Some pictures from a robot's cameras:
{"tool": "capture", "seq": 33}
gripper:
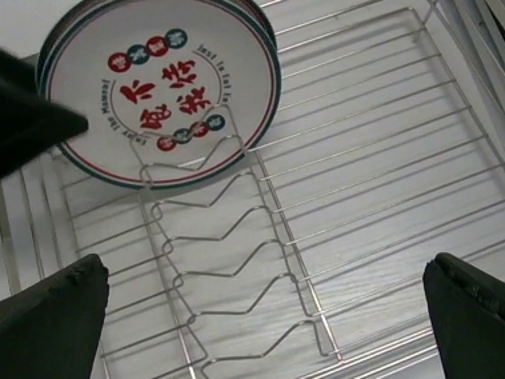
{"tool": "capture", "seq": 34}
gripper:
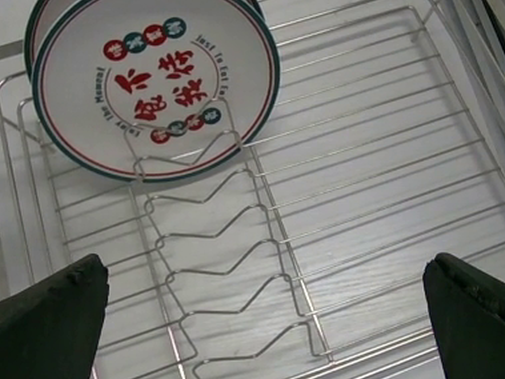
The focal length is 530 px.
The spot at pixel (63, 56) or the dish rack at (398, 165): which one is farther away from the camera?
Between the spot at pixel (63, 56) and the dish rack at (398, 165), the more distant from the lens is the dish rack at (398, 165).
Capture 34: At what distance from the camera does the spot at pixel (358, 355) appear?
The spot at pixel (358, 355) lies at roughly 0.409 metres from the camera.
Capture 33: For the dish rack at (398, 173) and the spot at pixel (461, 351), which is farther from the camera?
Checking the dish rack at (398, 173) against the spot at pixel (461, 351), the farther from the camera turns out to be the dish rack at (398, 173).
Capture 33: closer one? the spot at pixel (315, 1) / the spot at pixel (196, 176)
The spot at pixel (315, 1) and the spot at pixel (196, 176) differ in depth, and the closer of them is the spot at pixel (196, 176).
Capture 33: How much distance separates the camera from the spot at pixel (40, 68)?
The spot at pixel (40, 68) is at a depth of 0.352 metres.
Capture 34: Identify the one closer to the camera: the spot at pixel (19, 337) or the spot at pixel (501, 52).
Looking at the spot at pixel (19, 337) and the spot at pixel (501, 52), what sits nearer the lens is the spot at pixel (19, 337).
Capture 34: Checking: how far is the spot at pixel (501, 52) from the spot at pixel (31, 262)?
The distance of the spot at pixel (501, 52) from the spot at pixel (31, 262) is about 0.473 metres.
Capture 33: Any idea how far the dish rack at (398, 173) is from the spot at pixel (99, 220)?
distance from the dish rack at (398, 173) to the spot at pixel (99, 220) is roughly 0.266 metres
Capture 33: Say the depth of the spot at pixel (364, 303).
Seen from the camera, the spot at pixel (364, 303) lies at a depth of 0.424 metres.
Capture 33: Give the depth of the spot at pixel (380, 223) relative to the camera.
Relative to the camera, the spot at pixel (380, 223) sits at a depth of 0.446 metres.
